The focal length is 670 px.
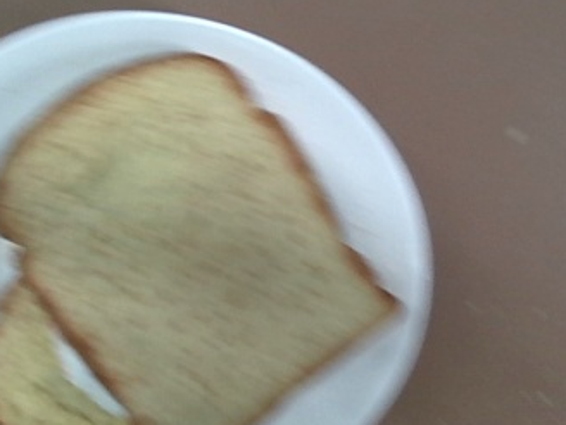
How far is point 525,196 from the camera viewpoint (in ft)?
1.04

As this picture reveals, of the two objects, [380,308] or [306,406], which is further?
[306,406]

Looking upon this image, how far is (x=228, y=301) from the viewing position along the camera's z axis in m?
0.28

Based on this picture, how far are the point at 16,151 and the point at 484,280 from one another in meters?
0.22

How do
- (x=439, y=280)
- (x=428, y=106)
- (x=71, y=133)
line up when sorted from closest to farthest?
(x=71, y=133)
(x=428, y=106)
(x=439, y=280)

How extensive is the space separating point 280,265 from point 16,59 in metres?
0.13

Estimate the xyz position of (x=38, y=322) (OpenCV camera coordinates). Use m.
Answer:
(-0.102, 0.046, 0.282)

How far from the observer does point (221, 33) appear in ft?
0.84

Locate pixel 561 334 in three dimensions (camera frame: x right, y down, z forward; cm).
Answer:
(14.6, 6.4, 34.1)

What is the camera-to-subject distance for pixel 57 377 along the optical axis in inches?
11.25

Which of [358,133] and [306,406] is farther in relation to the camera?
[306,406]

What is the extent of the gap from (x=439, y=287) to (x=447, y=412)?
0.241 ft

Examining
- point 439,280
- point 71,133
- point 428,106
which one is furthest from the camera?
point 439,280

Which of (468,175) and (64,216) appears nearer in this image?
(64,216)

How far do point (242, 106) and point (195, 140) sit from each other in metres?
0.02

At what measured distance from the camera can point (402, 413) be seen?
1.132 ft

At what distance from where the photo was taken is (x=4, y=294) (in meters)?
0.28

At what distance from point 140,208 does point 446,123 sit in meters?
0.14

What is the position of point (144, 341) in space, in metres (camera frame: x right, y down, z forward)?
(-0.057, 0.053, 0.276)

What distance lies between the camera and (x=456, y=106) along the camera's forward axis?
0.30m

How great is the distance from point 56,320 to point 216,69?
12.1 cm

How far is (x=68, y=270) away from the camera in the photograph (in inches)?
10.75

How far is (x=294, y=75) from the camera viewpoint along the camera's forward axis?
10.33 inches
